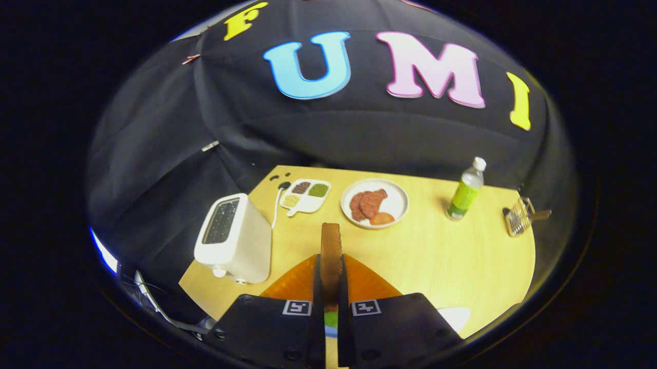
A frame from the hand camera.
### what is distance of the small white divided tray near x=306, y=196 to the camera
I need it in cm. Roughly is fine. Return JSON.
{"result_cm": 58}

### Can you tell me whether pixel x=462, y=238 or the round white plate near x=396, y=202 is closer to the camera? Return JSON.
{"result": "pixel x=462, y=238"}

### Determine the distance from the small white divided tray near x=306, y=196 to the round white plate near x=396, y=202. I need it in cm. Roughly is fine. Return JSON.
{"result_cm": 30}

### What's the camera's distance to the white toaster near x=234, y=238? I need it in cm. Roughly is fine. Return JSON.
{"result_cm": 28}

### What depth does the camera see pixel x=257, y=301 at? I need it in cm. Roughly is fine. Return JSON.
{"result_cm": 6}

